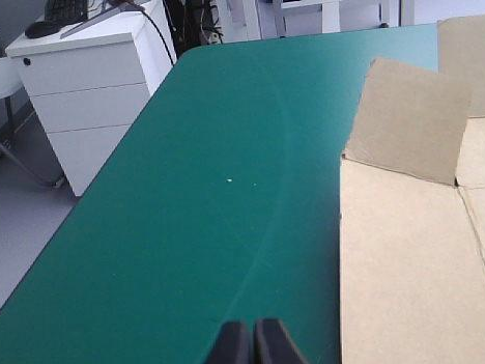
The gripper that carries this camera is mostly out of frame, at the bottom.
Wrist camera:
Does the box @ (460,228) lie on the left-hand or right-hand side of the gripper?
right

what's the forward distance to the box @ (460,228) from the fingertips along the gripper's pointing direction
about 25.1 cm

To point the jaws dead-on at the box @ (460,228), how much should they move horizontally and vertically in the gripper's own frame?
15.9 cm to the right; 6.6 cm down

